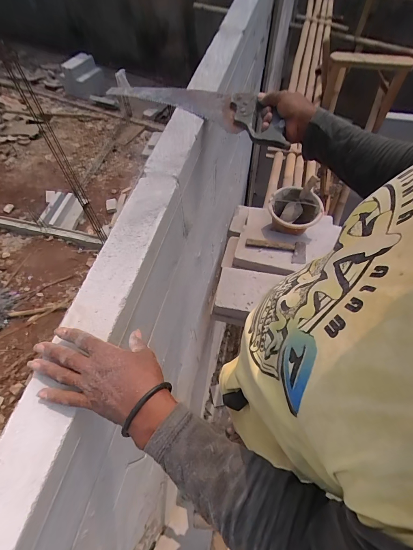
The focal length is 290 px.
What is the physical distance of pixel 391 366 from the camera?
0.466 ft

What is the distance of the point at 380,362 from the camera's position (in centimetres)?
14.7

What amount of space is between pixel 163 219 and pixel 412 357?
1.394 ft

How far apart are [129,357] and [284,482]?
20.8cm

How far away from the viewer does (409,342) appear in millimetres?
140

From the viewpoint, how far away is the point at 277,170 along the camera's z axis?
6.582 feet

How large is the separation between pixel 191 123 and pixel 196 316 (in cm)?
84.9

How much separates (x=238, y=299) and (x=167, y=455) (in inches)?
40.67

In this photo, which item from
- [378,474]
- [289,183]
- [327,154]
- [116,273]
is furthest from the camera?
[289,183]

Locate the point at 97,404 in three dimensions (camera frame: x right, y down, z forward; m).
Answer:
(-0.121, 0.145, 0.322)

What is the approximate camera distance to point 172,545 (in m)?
1.619

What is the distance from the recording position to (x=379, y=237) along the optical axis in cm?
21.1

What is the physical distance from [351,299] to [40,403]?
367mm

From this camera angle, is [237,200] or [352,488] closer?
[352,488]

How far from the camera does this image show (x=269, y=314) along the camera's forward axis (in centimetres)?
34.4

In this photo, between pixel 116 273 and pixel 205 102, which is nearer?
pixel 116 273

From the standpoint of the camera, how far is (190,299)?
119.9 cm

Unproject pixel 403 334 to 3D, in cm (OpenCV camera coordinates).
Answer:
(9.9, 3.0, 14.5)

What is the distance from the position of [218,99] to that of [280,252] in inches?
34.56

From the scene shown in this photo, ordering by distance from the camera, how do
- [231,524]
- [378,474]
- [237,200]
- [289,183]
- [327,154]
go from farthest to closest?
[289,183]
[237,200]
[327,154]
[231,524]
[378,474]

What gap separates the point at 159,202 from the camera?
508 mm

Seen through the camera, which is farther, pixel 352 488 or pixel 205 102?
pixel 205 102

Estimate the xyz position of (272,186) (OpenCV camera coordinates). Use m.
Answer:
(0.457, -0.612, 2.006)
